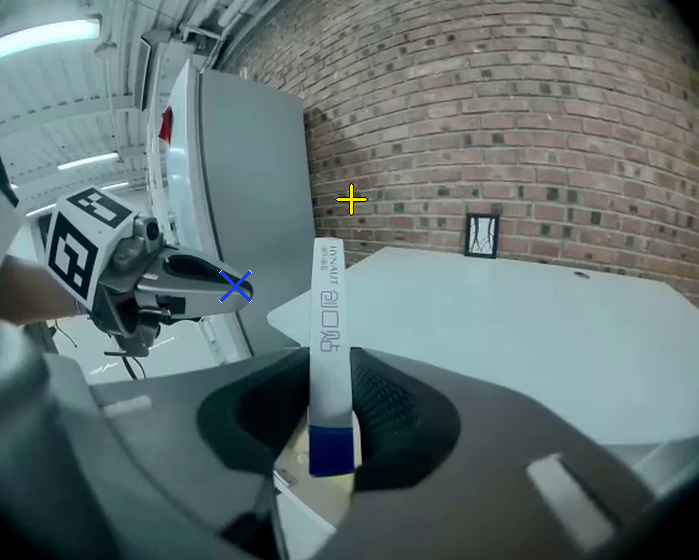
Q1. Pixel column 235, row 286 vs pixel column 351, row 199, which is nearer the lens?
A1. Pixel column 235, row 286

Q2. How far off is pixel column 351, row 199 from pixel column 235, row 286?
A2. ~789 mm

